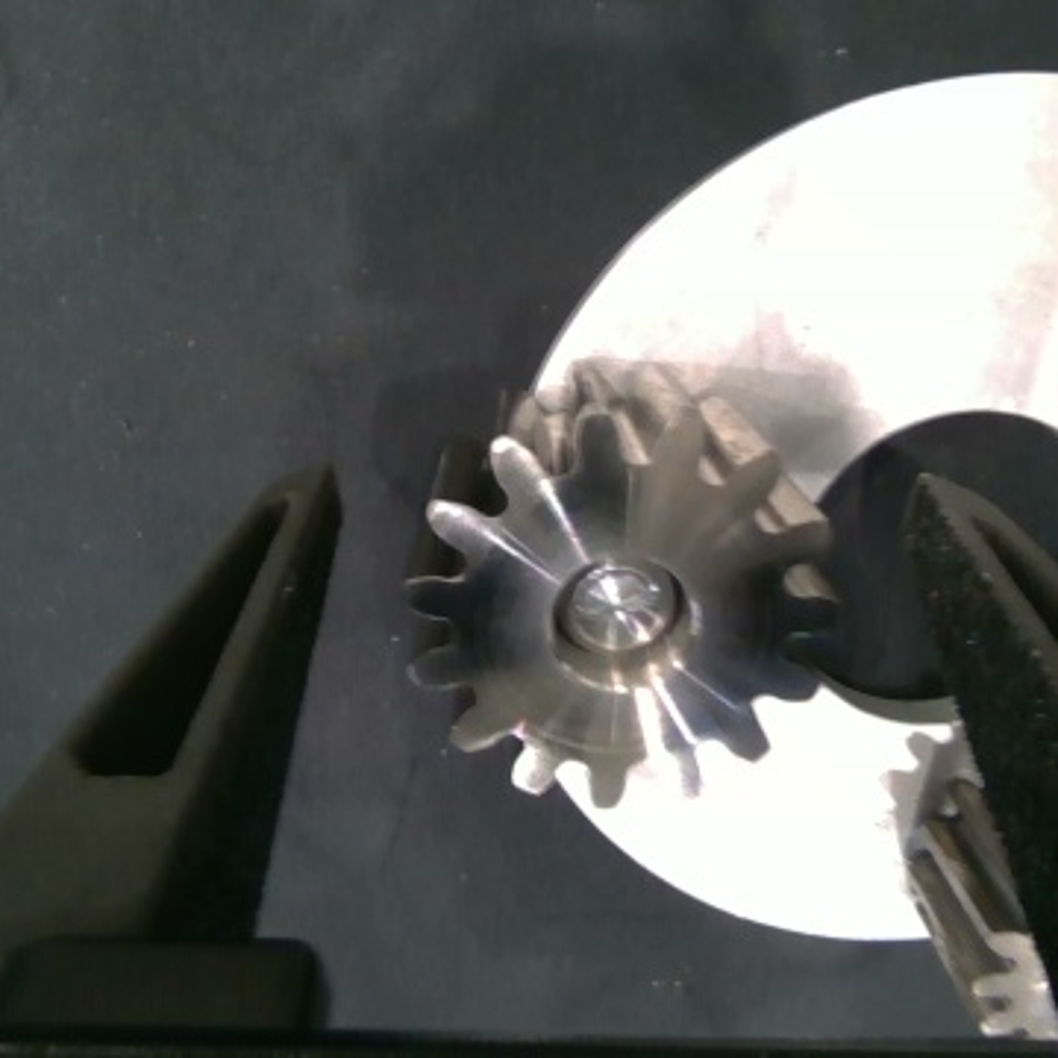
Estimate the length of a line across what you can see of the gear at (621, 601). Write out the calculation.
Actual size ≈ 4.8 cm
Endpoints: (494, 743), (762, 446)
Size in the image = sqrt((762 - 494)^2 + (743 - 446)^2) = 400 px
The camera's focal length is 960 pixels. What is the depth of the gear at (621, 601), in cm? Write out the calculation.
Distance = focal length * actual size / size in the image = 960 * 4.8 / 400 = 11.5 cm
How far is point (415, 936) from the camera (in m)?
0.174
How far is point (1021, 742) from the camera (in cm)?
9.5
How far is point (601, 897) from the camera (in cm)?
17.1
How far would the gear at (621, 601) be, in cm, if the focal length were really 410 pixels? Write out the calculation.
Distance = focal length * actual size / size in the image = 410 * 4.8 / 400 = 4.9 cm
